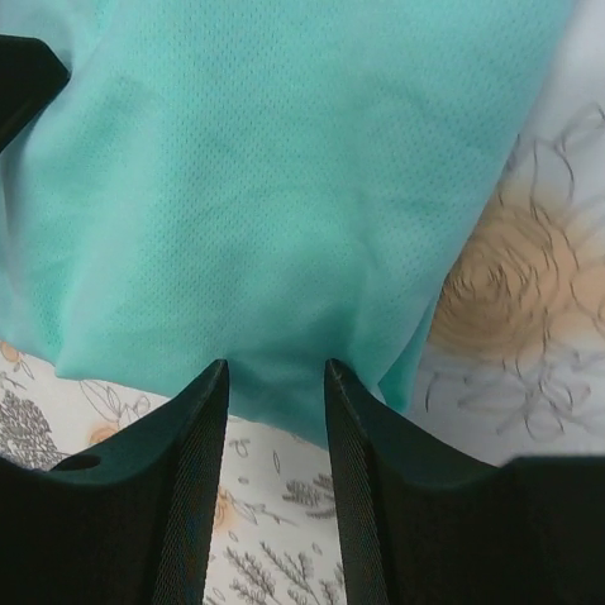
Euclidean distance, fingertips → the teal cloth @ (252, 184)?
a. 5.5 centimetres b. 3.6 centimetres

a

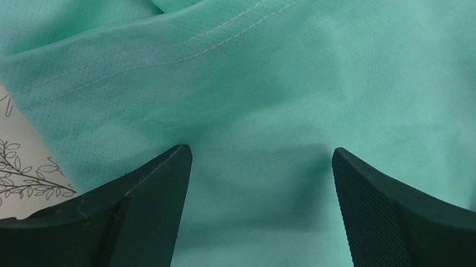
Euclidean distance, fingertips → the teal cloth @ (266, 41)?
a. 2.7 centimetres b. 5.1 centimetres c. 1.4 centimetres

b

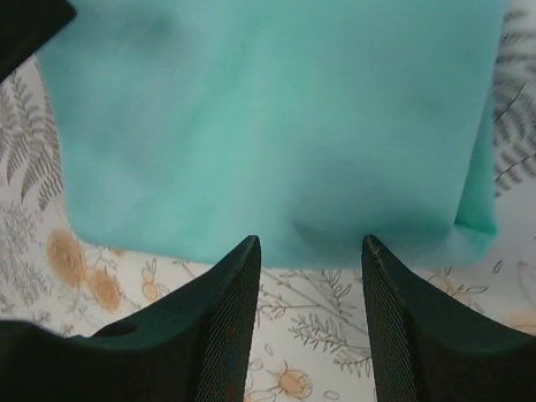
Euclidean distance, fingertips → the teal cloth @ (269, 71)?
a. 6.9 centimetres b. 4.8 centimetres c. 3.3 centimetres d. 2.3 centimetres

a

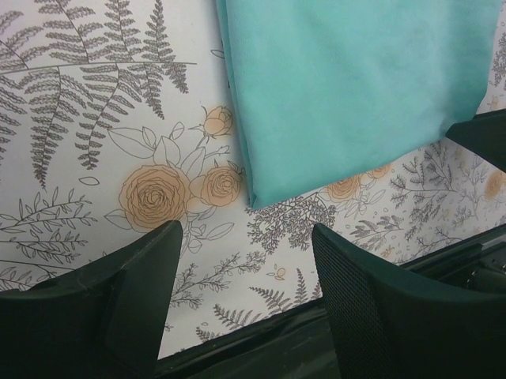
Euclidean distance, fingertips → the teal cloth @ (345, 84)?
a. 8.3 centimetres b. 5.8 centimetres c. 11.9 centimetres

c

